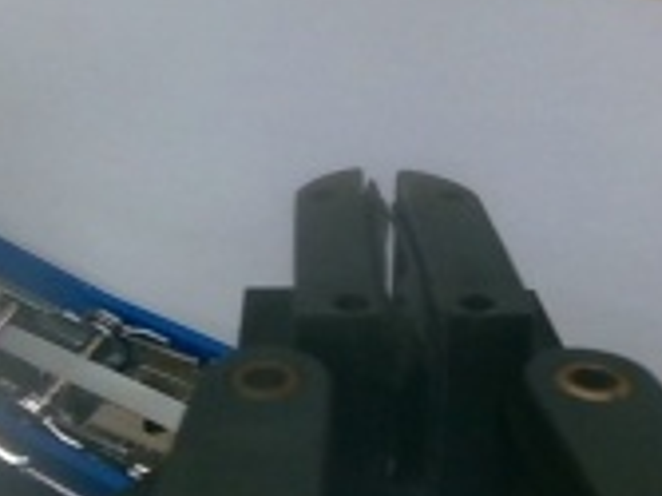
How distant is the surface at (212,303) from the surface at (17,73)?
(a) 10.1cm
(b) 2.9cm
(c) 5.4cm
a
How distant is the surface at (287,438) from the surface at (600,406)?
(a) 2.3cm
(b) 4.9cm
a
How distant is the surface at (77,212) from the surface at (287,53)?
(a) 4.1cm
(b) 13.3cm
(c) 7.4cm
c
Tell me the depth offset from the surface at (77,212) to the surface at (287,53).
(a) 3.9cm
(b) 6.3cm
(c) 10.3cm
a
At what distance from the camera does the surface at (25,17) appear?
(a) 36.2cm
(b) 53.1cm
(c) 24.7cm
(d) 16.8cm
c
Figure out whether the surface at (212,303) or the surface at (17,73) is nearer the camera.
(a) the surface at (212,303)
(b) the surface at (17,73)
a
